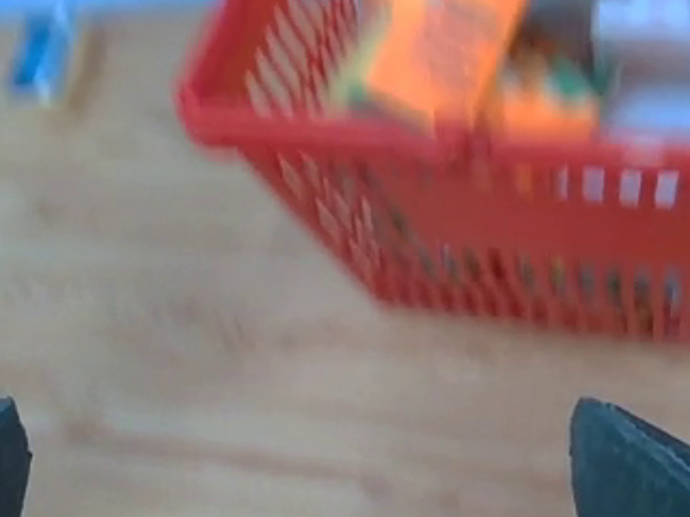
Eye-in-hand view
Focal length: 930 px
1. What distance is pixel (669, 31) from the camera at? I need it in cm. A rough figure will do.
55 centimeters
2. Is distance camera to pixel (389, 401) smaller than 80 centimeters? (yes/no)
yes
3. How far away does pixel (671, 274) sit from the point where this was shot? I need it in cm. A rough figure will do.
48 centimeters
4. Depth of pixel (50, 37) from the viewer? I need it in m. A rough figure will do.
0.87 meters
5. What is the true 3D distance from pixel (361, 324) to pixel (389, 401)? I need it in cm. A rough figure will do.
6 centimeters
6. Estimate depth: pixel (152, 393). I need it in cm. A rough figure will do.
66 centimeters
